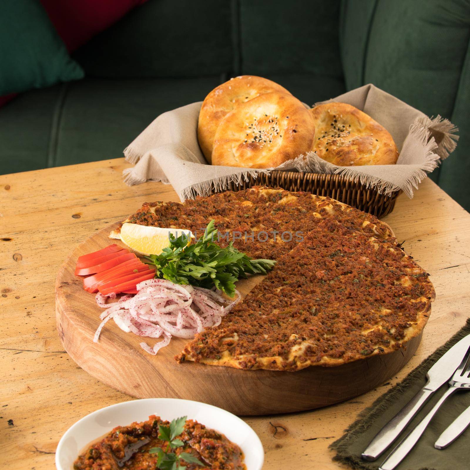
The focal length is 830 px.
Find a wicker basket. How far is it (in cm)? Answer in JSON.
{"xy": [325, 188], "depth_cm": 93.1}
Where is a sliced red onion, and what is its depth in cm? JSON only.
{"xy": [165, 311], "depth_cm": 73.6}
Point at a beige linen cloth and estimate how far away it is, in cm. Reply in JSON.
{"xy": [203, 178], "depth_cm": 94.3}
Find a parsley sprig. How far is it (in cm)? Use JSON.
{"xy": [206, 263], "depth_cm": 76.3}
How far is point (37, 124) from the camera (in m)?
1.380
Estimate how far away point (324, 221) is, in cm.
86.6
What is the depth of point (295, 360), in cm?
69.4
